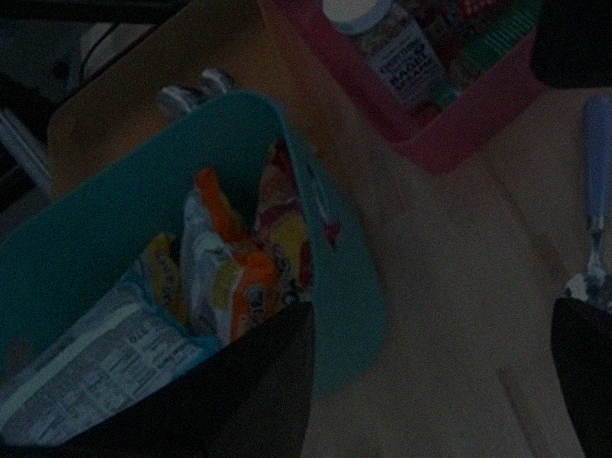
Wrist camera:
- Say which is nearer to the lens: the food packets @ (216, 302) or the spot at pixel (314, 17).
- The food packets @ (216, 302).
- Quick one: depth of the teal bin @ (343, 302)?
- Approximately 12.8 inches.
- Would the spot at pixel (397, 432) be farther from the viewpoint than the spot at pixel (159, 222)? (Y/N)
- N.
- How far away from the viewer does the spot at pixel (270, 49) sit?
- Approximately 21.7 inches.
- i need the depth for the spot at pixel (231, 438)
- Approximately 2.7 inches.
